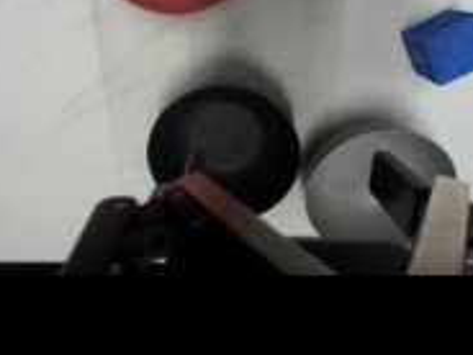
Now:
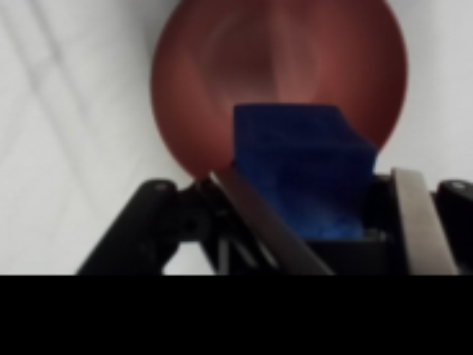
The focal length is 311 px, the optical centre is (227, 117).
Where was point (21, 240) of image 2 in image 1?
out of view
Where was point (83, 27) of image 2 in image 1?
out of view
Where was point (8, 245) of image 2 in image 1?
out of view
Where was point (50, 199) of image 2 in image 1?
out of view
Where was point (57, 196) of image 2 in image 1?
out of view
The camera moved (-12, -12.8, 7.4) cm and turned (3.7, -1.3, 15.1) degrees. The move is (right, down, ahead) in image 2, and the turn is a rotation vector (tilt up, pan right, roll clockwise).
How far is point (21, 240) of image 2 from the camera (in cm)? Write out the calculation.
Same point in image 1: out of view, so can't triangulate
Depth by eye ~ 30.1 cm
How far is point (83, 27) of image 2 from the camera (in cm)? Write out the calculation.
Same point in image 1: out of view, so can't triangulate
Depth by eye ~ 24.7 cm
